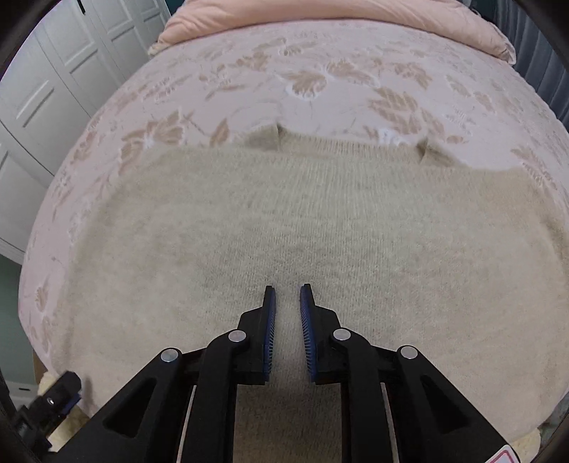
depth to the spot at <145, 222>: 146 mm
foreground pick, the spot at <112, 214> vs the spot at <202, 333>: the spot at <202, 333>
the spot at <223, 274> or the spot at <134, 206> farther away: the spot at <134, 206>
